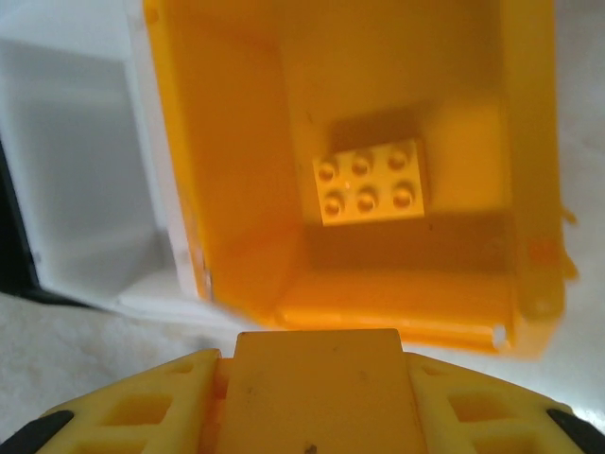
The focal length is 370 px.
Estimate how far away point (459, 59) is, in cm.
15.5
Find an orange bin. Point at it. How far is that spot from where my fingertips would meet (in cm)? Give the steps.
Where the fingertips would meet: at (305, 371), depth ≈ 9.3 cm
Orange bin: at (290, 95), depth ≈ 19.4 cm
Ahead = object depth − fingertip depth = 19.4 − 9.3 = 10.1 cm
Right of the fingertips ≈ -0.7 cm
Down from the fingertips ≈ -10.6 cm
Total distance = √(ahead² + right² + down²) = √(10.1² + (-0.7)² + (-10.6)²) = 14.7 cm
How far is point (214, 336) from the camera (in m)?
0.267
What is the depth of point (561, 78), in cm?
14.3
